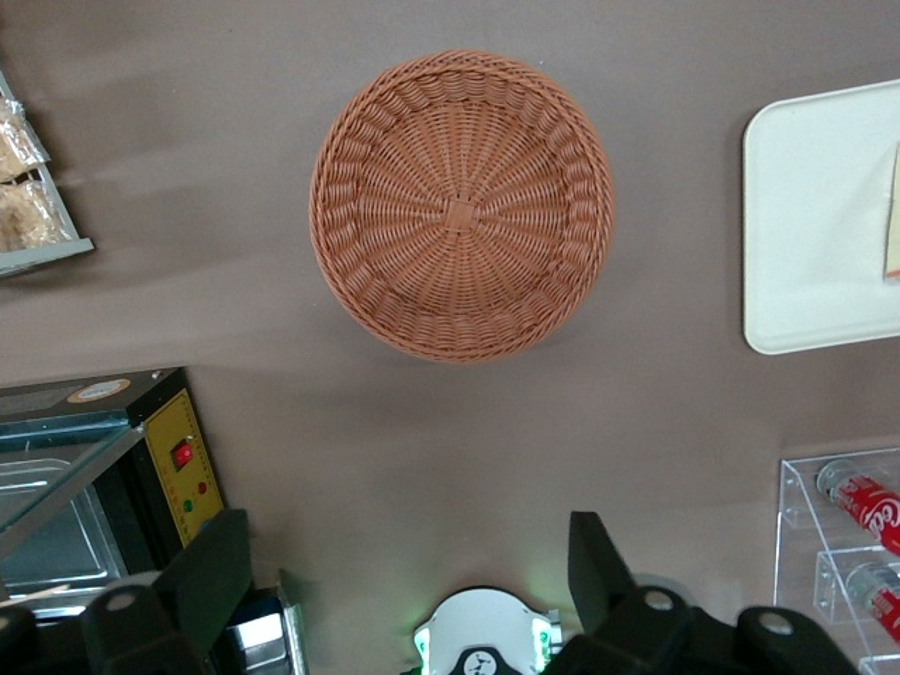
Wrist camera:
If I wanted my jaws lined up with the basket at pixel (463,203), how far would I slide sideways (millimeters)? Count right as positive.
24
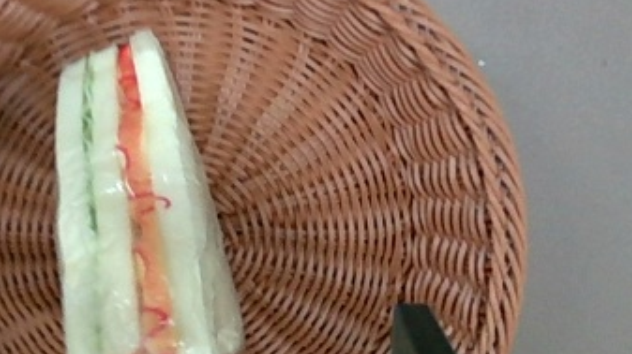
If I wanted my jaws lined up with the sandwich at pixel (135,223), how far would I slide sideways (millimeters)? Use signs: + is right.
-23
